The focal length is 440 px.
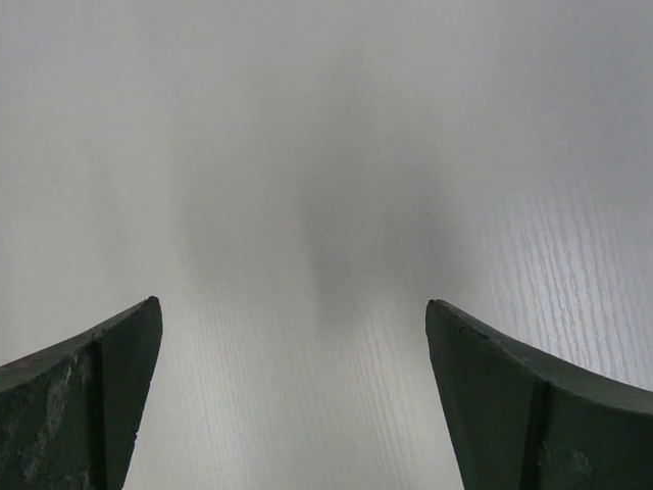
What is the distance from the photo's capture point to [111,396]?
0.105 metres

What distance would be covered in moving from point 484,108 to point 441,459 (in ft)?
0.609

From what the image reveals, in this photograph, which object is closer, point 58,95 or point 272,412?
point 272,412

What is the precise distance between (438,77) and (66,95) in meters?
0.255

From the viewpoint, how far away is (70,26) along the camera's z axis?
1.003 ft

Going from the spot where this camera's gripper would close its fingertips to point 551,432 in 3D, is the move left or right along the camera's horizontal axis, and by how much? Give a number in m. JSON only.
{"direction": "right", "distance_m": 0.051}

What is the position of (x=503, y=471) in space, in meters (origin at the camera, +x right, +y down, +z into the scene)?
(0.038, 0.048, 0.095)

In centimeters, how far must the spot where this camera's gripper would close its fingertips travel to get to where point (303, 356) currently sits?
11.6

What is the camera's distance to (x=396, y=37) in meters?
0.243

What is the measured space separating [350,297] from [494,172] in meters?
0.100

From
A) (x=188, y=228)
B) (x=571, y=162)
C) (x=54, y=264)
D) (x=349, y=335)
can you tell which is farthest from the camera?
(x=54, y=264)

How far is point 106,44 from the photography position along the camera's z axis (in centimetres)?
29.6

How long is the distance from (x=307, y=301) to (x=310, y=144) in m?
0.091

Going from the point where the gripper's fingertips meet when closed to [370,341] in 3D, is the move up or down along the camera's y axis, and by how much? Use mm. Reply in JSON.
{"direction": "down", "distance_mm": 32}

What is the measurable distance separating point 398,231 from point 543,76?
0.344 ft

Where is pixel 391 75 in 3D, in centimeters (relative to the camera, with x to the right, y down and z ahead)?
(3.5, -9.3, 24.4)

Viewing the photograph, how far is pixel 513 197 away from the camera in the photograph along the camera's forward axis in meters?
0.227

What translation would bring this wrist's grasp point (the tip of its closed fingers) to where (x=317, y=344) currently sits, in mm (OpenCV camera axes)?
(6, 36, 106)

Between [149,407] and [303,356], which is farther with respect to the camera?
[149,407]

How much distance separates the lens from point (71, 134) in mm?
303

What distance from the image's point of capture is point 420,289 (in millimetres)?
239

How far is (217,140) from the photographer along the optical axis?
0.272 m

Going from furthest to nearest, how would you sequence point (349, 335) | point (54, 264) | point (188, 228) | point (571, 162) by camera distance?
point (54, 264), point (188, 228), point (349, 335), point (571, 162)

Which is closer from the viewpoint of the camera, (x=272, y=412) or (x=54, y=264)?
(x=272, y=412)

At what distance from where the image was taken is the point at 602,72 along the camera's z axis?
8.55 inches

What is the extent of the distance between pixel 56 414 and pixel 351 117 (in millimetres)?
208

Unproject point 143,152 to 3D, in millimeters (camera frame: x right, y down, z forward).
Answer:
(-122, -61, 287)
